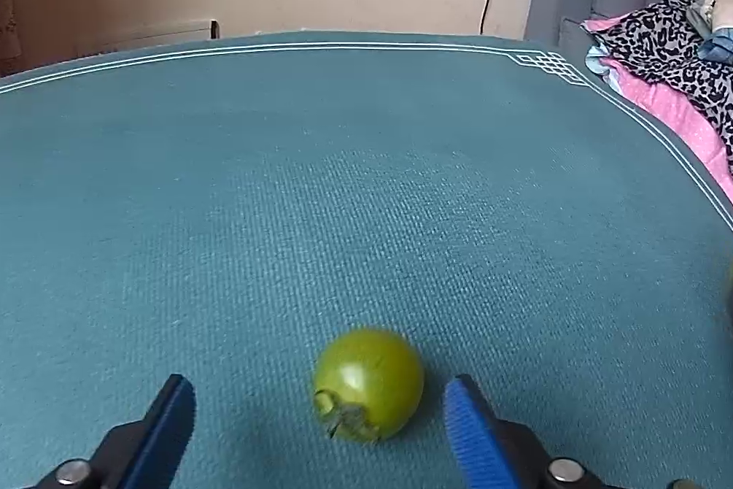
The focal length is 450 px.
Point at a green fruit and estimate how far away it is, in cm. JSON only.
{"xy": [367, 377], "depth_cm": 12.2}
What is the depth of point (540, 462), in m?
0.076
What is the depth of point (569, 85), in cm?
35.7
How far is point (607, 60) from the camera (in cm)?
113.8
